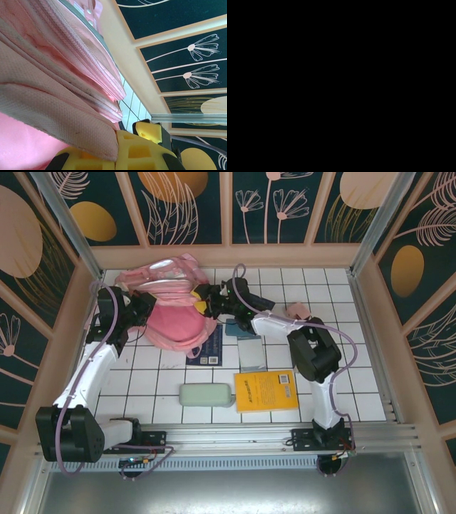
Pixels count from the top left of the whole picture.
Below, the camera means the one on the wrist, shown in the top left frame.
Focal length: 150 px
* **farther from lens, point <90, 130> or point <212, 34>:** Point <212, 34>.
* **nearest to cam (point <71, 134>|point <223, 102>):** Point <71, 134>.
* **depth reading for point <133, 29>:** 0.47m.
* **point <214, 11> depth (from camera):** 0.38m.
* **distance from point <223, 102> to point <212, 34>:** 0.43m.
* **point <151, 126> range from camera:** 0.21m.
